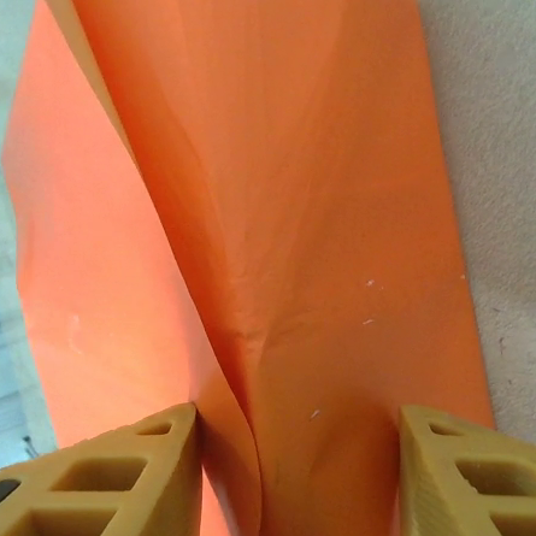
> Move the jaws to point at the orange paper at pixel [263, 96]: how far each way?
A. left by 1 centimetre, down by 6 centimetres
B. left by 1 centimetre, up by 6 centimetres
B
